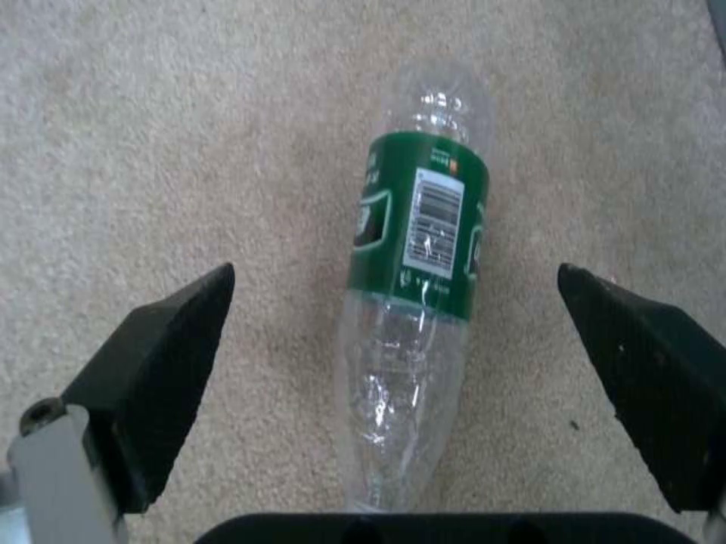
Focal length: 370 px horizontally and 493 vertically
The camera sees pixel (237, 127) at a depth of 21.5 centimeters.
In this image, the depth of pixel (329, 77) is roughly 22.8 centimeters.
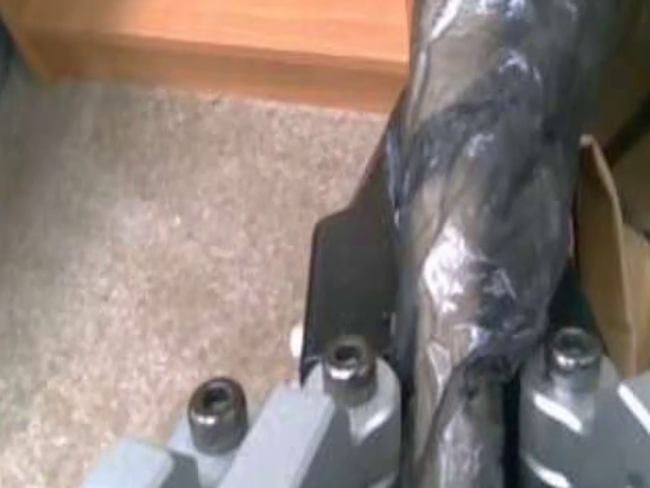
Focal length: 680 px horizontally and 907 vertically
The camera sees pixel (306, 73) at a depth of 60.2 centimeters.
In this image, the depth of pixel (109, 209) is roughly 63.7 centimeters.
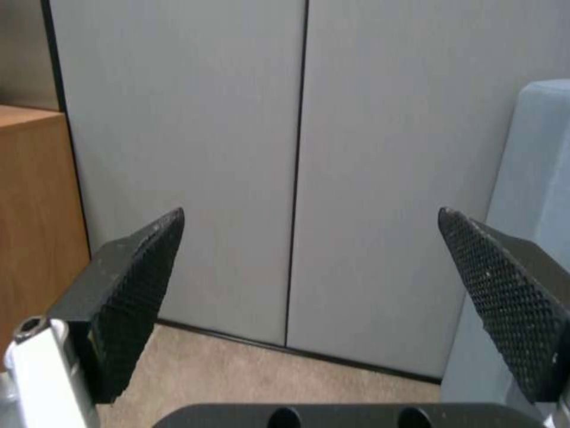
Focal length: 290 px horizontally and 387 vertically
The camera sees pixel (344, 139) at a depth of 60.8 centimeters.
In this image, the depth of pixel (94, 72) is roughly 66.3 centimeters.
